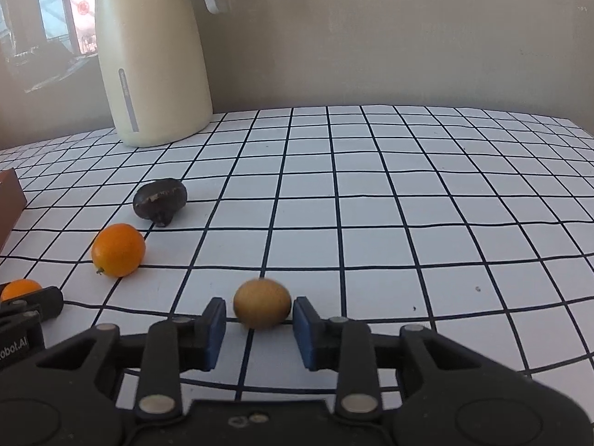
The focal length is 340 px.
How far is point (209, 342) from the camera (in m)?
0.098
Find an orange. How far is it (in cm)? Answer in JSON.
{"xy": [118, 247], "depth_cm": 19.5}
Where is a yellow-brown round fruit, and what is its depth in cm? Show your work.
Position in the image: (261, 303)
Opposite edges: (262, 278), (262, 329)
Size in pixels = 329 - 278 = 51 px
Actual size ~ 2.4 cm
Depth = focal length * actual size / size in pixels = 340 * 2.4 / 51 = 16.0 cm
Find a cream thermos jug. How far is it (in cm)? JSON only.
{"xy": [151, 56], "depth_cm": 33.2}
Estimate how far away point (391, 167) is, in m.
0.285
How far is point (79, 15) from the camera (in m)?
0.423
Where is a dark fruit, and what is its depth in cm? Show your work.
Position in the image: (156, 202)
Opposite edges: (143, 218), (177, 179)
Size in pixels = sqrt((177 - 143)**2 + (218 - 179)**2) = 52 px
Actual size ~ 3.8 cm
Depth = focal length * actual size / size in pixels = 340 * 3.8 / 52 = 24.8 cm
